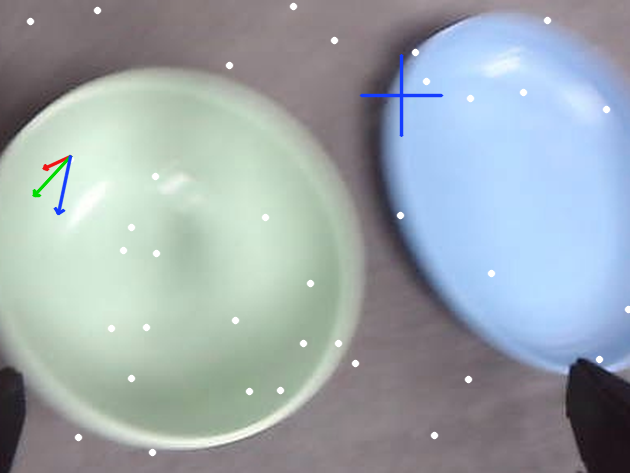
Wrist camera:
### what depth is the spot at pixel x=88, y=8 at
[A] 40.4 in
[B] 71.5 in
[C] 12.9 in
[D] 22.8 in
[C]

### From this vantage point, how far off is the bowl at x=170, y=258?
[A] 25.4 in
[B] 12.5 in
[B]

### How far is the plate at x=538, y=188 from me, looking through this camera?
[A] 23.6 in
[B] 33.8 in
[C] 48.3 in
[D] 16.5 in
[D]

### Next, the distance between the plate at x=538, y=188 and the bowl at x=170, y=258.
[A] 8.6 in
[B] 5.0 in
[A]

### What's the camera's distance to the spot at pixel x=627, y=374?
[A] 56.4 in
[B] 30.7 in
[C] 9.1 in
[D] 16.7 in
[D]

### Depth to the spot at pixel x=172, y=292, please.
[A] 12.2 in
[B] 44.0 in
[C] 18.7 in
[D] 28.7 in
[A]

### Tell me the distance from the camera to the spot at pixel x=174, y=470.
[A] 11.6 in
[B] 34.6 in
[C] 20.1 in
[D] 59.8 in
[A]

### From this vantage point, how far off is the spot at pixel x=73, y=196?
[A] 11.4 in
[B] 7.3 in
[A]

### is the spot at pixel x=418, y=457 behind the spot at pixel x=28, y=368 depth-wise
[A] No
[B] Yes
[B]

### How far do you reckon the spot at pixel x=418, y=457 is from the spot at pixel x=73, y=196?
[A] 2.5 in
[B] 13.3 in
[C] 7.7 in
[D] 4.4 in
[C]

